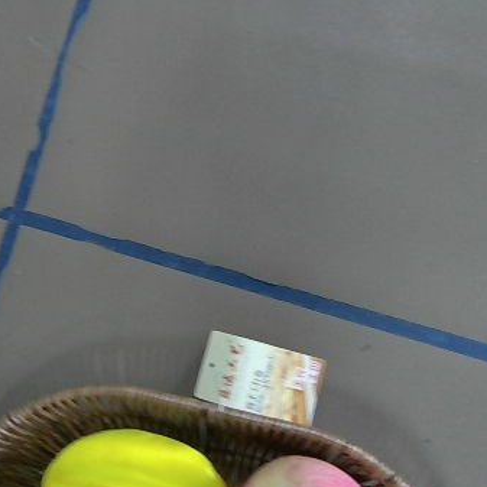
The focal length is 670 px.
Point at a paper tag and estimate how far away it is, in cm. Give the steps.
Pixel: (253, 376)
Endpoints: (202, 363), (317, 393)
Apparent span = sqrt((317 - 202)^2 + (393 - 363)^2) = 119 px
Real span: about 7.2 cm
Distance = focal length * real span / apparent span = 670 * 7.2 / 119 = 40.5 cm
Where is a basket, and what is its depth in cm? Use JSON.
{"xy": [9, 458], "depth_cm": 40.4}
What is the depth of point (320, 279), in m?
0.417
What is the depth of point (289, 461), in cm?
35.5
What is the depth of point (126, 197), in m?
0.440
